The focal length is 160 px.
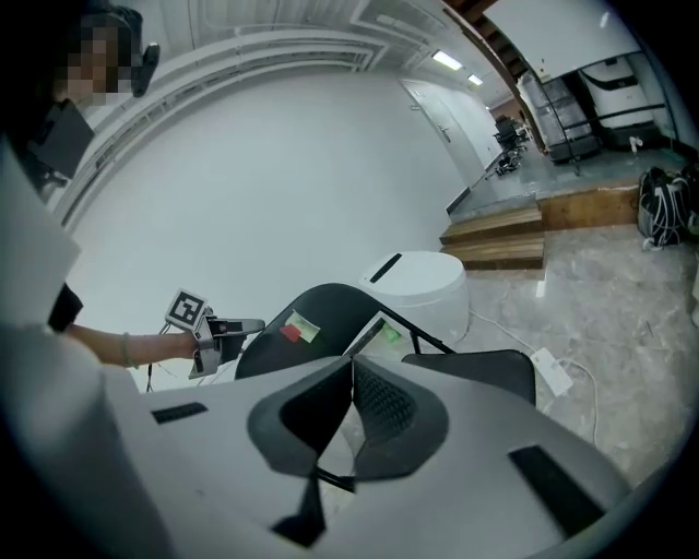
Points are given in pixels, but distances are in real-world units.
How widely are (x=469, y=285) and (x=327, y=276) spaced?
1.119 m

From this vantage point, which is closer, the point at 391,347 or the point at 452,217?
the point at 391,347

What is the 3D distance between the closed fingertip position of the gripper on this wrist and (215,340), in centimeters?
29.9

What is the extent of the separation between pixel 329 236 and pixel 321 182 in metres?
0.444

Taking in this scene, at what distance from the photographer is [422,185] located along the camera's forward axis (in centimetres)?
164.7

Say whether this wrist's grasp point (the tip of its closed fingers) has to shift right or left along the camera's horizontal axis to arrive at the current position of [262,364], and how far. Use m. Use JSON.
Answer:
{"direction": "left", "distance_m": 0.180}

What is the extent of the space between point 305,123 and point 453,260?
1.602 m

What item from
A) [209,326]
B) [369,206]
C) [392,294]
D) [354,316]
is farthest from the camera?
[369,206]

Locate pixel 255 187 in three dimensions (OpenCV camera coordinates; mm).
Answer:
(-674, -627, 1007)

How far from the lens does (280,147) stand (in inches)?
41.84

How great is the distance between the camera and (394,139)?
4.970ft

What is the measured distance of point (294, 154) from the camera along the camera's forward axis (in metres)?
1.111

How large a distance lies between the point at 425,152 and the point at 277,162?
178.5 centimetres

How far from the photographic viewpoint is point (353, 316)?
1.448 ft

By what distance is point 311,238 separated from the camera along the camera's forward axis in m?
1.179

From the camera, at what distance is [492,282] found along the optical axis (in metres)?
1.001

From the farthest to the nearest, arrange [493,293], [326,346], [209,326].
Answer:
1. [493,293]
2. [326,346]
3. [209,326]

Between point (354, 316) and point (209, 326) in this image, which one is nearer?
point (209, 326)

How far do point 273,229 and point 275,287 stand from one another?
0.403 m

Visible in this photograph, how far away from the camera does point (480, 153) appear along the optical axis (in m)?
2.422

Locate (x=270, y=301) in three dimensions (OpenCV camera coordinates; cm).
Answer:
(-54.3, 18.6, 106.4)

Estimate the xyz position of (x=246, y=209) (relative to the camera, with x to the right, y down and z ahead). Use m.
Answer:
(-0.712, -0.455, 0.991)

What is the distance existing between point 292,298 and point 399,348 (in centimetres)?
84.3

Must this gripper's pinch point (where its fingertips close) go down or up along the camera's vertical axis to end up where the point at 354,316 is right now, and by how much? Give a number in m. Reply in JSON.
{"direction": "down", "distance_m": 0.060}

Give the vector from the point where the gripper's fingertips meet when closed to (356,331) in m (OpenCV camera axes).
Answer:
(0.026, 0.098, 0.323)

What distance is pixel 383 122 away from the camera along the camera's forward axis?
4.806ft
